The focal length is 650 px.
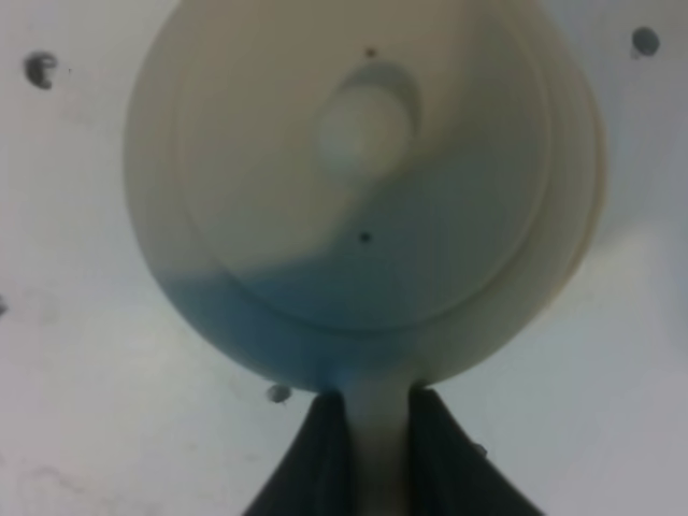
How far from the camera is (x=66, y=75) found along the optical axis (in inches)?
6.94

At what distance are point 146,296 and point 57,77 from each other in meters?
0.064

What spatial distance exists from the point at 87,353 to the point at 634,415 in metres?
0.174

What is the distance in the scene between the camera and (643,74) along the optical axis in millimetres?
184

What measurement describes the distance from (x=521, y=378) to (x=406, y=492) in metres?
0.109

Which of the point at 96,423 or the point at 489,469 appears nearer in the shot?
the point at 489,469

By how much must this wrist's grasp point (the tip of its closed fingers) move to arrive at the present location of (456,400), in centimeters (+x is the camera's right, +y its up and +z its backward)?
(3.2, -1.4, -8.5)

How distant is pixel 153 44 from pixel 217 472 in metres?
0.130

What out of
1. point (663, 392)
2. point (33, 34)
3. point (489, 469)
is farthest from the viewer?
point (663, 392)

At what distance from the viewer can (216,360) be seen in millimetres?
199

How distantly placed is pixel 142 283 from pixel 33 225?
0.034m

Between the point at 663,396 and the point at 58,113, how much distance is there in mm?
203

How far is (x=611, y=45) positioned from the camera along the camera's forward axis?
0.593ft

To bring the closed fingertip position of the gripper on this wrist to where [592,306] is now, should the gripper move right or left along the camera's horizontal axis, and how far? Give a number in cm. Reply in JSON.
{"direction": "right", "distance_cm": 7.3}

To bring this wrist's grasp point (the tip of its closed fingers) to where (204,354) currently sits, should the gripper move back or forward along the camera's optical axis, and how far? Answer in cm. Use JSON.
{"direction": "forward", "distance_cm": 7.8}

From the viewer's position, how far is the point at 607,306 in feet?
0.662

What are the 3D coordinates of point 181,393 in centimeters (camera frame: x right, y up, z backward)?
(-5.1, -4.1, -20.2)

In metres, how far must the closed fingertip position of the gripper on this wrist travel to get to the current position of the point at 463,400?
0.094

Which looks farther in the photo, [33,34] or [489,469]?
[33,34]

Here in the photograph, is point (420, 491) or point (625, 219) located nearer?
point (420, 491)

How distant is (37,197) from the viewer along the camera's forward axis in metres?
0.185

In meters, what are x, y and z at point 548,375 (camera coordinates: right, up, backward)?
(0.063, -0.037, -0.206)

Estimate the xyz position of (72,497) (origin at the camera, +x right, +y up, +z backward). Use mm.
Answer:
(-87, -75, -209)

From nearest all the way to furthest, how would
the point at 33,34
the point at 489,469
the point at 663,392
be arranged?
1. the point at 489,469
2. the point at 33,34
3. the point at 663,392

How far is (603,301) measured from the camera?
0.201 metres

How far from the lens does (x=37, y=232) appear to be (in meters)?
0.187

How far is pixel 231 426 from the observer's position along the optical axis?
0.206 m
